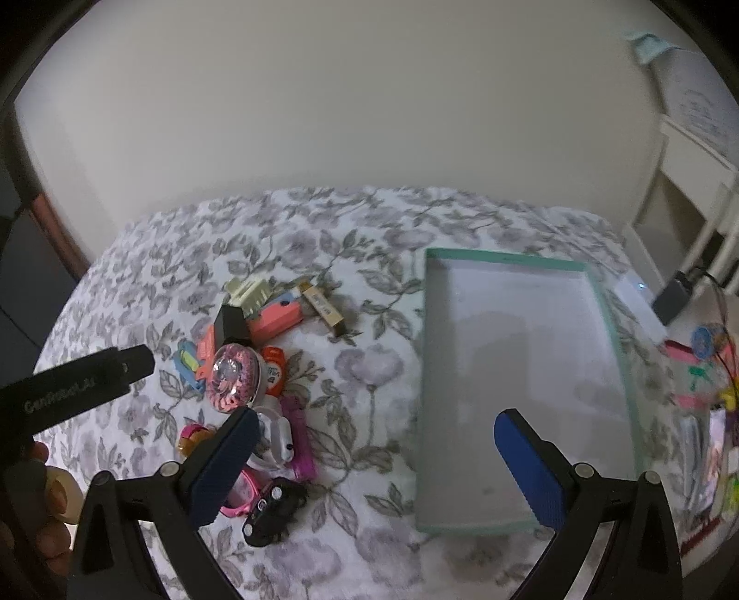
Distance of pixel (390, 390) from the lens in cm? 25.4 centimetres
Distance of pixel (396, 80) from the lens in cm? 36.3 centimetres
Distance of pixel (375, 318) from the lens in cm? 30.8 centimetres
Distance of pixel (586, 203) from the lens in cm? 42.1 centimetres
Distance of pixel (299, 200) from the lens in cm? 49.1 centimetres
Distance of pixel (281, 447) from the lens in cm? 20.6 centimetres
